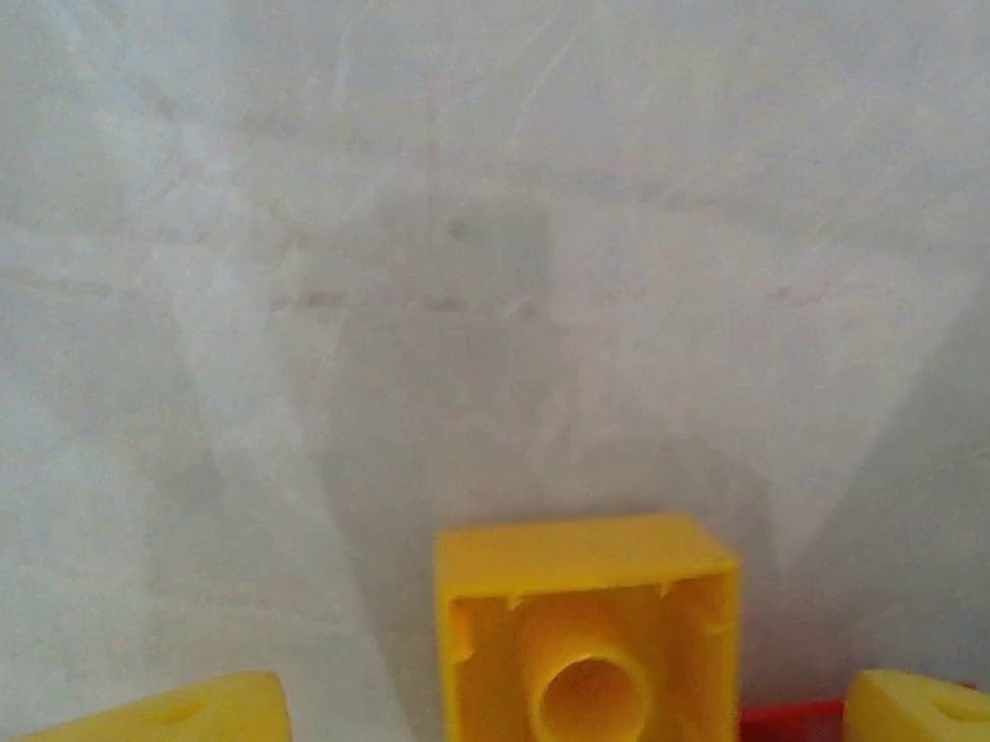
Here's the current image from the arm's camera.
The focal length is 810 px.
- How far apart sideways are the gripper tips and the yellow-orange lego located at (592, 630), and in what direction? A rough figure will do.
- right 3 millimetres
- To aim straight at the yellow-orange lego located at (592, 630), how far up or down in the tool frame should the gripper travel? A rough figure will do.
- up 12 millimetres
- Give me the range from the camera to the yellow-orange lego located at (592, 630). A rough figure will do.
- 87 millimetres
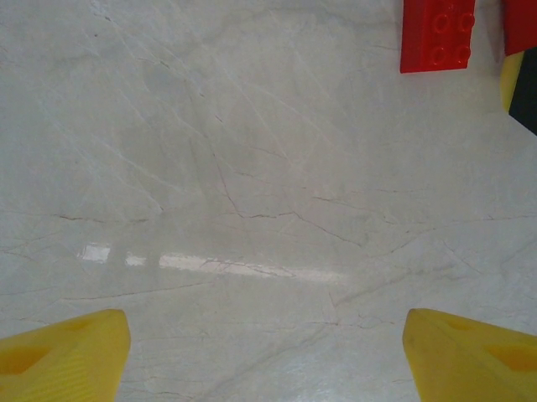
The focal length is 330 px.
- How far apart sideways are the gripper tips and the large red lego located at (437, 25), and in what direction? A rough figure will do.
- right 94 millimetres
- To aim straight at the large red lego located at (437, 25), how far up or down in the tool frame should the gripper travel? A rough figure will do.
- up 81 millimetres
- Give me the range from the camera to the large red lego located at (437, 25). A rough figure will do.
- 176 millimetres
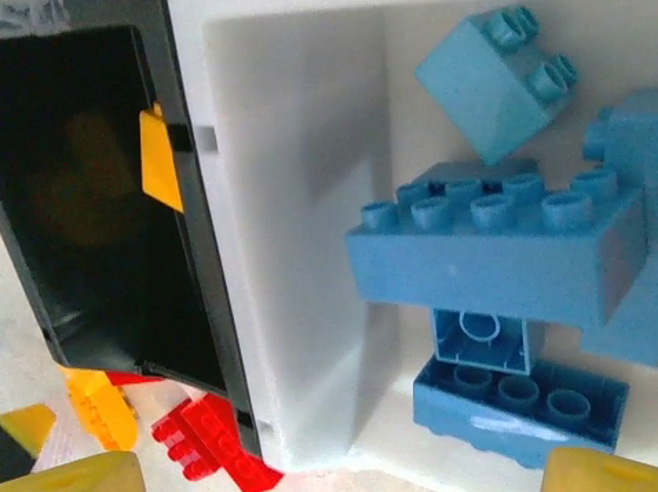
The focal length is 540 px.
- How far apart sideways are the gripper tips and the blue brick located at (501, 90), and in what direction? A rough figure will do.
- right 38 millimetres
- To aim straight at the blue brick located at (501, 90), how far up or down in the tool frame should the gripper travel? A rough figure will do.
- up 55 millimetres
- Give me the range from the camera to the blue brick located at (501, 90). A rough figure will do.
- 127 millimetres
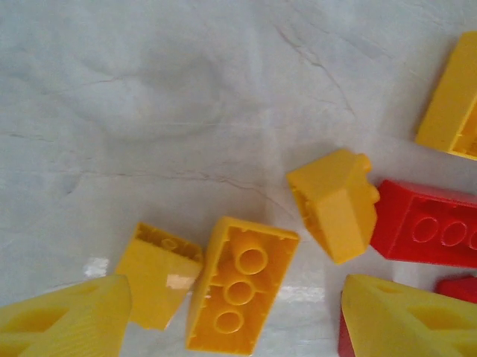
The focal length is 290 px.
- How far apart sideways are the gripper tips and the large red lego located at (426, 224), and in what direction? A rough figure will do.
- right 84 millimetres
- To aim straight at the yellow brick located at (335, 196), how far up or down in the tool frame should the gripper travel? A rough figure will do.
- up 21 millimetres
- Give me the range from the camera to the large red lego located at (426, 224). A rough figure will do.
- 127 millimetres
